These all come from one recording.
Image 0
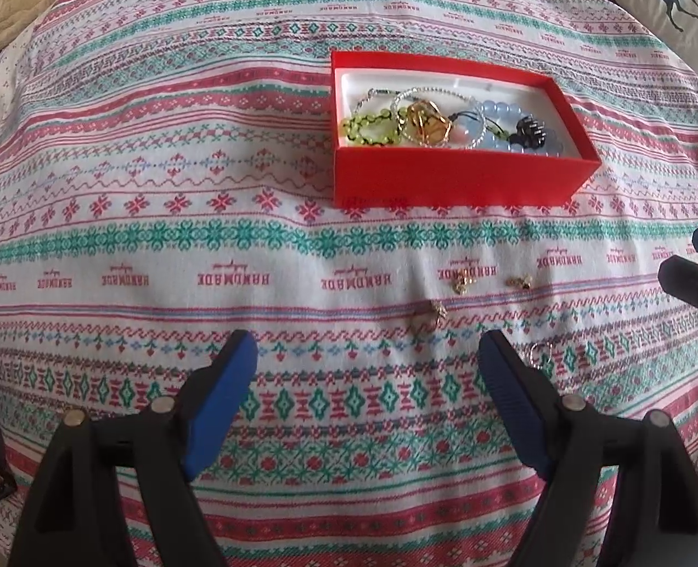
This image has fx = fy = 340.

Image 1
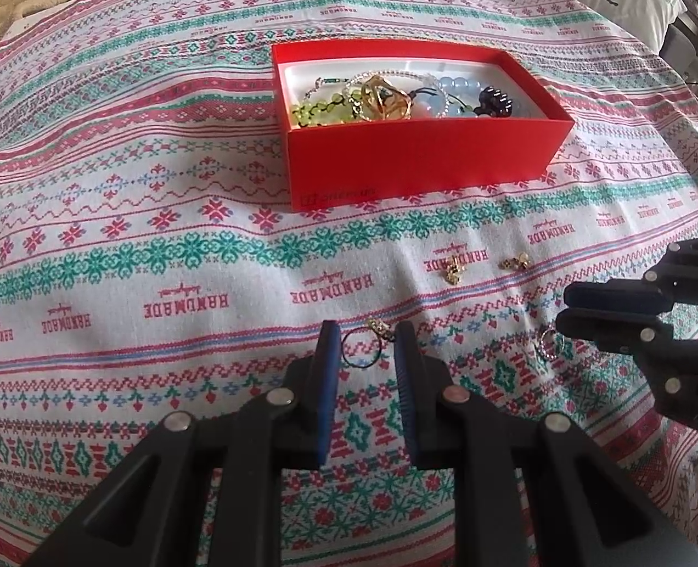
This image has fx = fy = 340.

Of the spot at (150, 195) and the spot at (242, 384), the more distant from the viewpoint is the spot at (150, 195).
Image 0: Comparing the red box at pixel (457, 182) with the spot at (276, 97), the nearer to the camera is the red box at pixel (457, 182).
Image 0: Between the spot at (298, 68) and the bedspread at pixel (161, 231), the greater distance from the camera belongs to the spot at (298, 68).
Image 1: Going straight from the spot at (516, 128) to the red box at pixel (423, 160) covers 5.7 cm.
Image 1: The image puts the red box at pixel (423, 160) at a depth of 16.3 cm.
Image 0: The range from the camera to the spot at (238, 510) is 13.1 cm.
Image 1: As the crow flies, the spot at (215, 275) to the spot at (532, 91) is 23.2 cm.
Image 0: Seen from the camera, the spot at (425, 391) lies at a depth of 17.1 cm.
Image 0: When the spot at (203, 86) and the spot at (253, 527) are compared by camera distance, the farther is the spot at (203, 86).
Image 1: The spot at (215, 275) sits 14.2 cm from the camera.
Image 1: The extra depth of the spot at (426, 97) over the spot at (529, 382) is 3.2 cm.
